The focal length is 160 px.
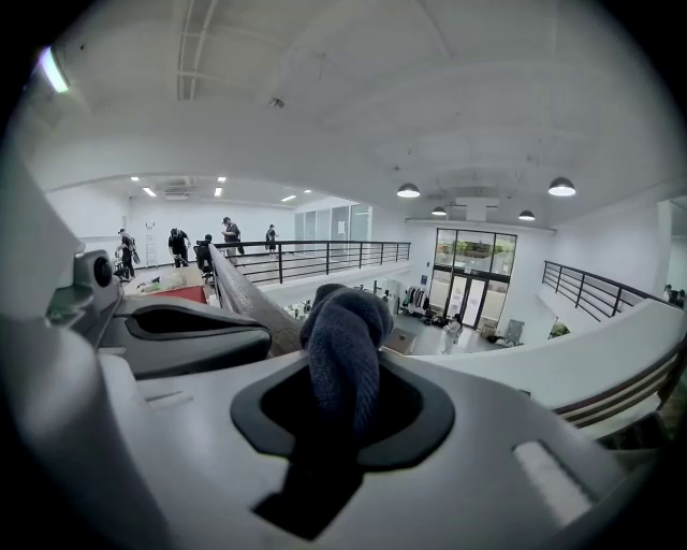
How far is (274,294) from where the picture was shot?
114.56 inches

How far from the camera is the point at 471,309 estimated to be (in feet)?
20.024

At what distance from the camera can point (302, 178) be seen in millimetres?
3034

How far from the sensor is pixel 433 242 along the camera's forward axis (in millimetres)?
6848

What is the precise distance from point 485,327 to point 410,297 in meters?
3.667

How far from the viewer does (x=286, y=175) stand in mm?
2788

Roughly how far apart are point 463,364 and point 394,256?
227.23 inches

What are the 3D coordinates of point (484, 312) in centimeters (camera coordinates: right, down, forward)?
(590.1, 173.8, 570.1)

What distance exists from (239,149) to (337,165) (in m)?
2.091

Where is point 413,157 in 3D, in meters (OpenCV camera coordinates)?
(1.677, -2.912, 3.475)

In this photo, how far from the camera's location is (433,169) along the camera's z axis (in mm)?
3840

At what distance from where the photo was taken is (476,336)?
18.326 feet

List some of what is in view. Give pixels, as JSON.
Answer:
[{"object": "cloth", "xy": [344, 345]}, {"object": "handrail", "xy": [244, 298]}]

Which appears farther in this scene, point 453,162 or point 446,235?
point 446,235

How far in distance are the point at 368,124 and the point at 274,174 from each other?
207.8 cm

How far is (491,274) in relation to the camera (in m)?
5.427

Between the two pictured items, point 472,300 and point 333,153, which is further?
point 472,300

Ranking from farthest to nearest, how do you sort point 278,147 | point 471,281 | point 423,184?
point 471,281 > point 423,184 > point 278,147
